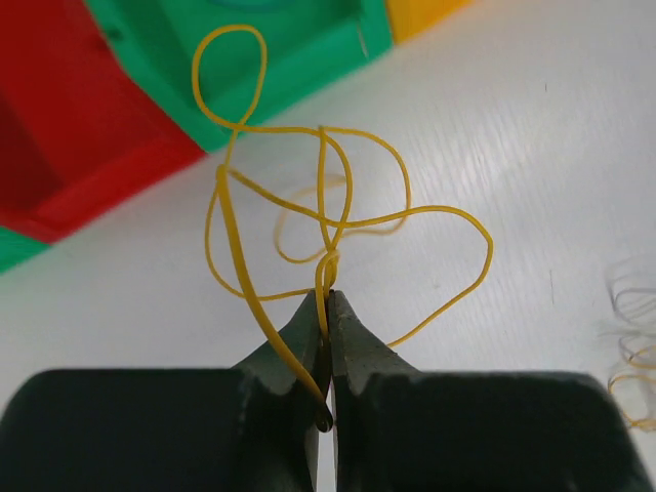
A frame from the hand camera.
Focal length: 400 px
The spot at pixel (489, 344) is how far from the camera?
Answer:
Roughly 28 cm from the viewpoint.
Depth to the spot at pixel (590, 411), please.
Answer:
3 cm from the camera.
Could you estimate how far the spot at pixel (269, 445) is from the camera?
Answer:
Around 4 cm.
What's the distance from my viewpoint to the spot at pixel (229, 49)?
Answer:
24 cm, roughly.
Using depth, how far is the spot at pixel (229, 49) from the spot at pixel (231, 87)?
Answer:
It's about 5 cm.
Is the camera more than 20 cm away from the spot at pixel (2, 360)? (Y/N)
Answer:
Y.
